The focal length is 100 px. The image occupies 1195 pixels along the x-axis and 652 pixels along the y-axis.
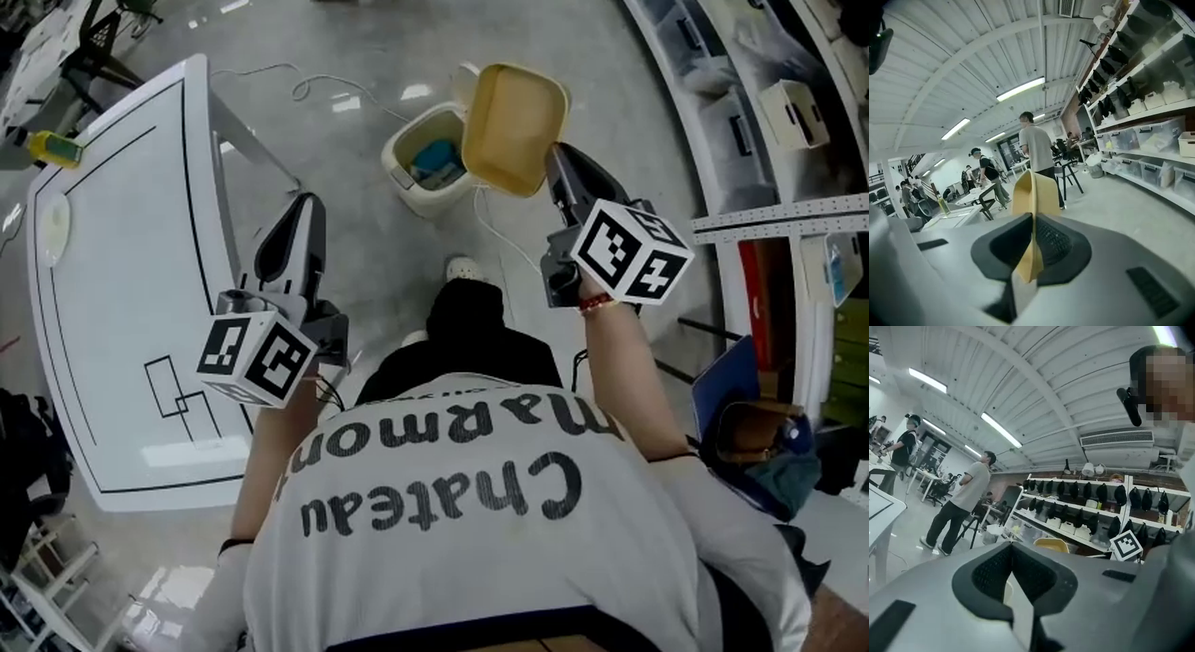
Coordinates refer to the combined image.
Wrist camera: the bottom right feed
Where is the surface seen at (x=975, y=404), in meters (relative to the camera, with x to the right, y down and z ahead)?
(-1.331, -2.236, 1.960)

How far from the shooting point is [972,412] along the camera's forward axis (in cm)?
221.6

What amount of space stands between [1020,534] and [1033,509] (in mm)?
546

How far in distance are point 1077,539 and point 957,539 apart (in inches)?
68.53

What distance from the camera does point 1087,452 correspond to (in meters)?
1.989

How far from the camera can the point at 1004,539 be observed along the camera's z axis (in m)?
1.926

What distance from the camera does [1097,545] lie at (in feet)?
3.523

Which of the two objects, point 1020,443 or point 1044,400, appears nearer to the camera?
point 1044,400

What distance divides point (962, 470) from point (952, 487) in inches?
58.82

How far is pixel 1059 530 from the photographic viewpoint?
4.953ft

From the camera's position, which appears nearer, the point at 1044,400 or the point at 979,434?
the point at 1044,400

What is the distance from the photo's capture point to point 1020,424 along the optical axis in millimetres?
2382

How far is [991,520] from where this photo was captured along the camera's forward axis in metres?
3.784

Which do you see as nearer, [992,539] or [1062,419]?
[1062,419]

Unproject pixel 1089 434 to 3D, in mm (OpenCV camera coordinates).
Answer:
(1230, -1112, 1955)

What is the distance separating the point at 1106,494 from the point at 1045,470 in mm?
2227

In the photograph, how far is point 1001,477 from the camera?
206.15 inches

